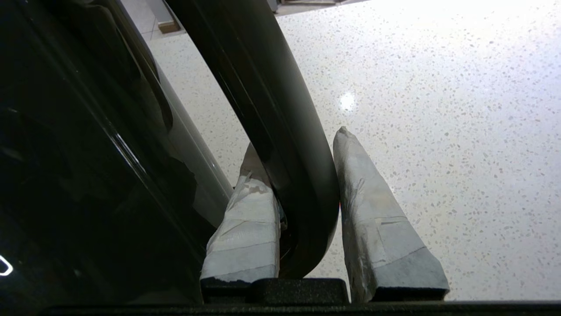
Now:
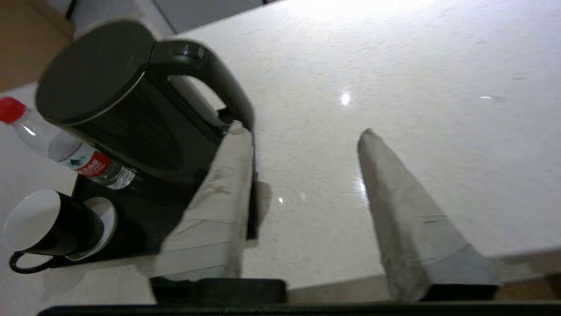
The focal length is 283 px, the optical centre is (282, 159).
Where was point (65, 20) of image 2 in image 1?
out of view
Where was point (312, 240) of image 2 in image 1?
out of view
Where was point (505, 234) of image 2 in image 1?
out of view
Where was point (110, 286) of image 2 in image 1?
out of view
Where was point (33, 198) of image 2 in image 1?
out of view
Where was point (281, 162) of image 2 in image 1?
out of view
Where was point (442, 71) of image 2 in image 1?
out of view
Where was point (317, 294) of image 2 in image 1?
out of view
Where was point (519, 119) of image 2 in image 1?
out of view
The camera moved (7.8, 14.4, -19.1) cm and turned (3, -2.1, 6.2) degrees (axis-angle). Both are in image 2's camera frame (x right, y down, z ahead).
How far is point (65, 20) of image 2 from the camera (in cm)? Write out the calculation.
Same point in image 1: out of view, so can't triangulate
Depth ≈ 287.6 cm
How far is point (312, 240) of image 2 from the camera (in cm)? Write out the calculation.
Same point in image 1: out of view, so can't triangulate
Depth ≈ 36.1 cm
